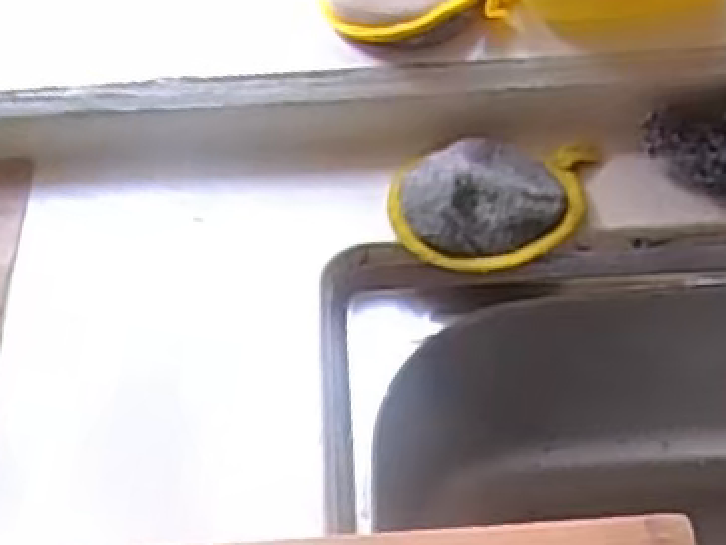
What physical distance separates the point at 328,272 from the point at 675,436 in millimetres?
312

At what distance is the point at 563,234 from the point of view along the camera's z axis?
0.65 m

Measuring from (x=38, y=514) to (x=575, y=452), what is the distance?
37.5cm

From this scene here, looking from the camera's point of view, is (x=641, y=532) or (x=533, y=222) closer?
(x=641, y=532)

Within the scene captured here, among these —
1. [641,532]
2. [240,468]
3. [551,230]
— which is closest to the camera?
[641,532]

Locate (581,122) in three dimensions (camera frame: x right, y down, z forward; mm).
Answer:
(126, -86, 675)

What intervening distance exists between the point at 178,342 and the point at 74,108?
152mm

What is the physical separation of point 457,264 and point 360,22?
15.1 centimetres

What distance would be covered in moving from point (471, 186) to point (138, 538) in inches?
10.24

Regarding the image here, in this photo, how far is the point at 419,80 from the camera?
26.24 inches

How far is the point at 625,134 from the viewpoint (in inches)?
26.44

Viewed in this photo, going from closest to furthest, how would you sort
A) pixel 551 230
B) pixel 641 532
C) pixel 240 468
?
pixel 641 532 < pixel 240 468 < pixel 551 230

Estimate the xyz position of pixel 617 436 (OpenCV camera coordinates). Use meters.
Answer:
(0.175, 0.113, 0.803)

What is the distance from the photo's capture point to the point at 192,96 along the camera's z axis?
666 millimetres

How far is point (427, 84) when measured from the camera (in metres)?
0.67

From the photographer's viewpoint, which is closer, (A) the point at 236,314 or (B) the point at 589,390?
(A) the point at 236,314

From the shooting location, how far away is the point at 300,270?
0.65 metres

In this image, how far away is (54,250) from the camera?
0.65 m

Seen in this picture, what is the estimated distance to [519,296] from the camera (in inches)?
26.38

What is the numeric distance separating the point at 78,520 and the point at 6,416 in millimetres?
70

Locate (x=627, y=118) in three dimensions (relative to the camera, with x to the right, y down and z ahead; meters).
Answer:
(0.152, -0.088, 0.672)

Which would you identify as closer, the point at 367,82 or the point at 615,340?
the point at 367,82

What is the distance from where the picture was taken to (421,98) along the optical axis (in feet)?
2.18
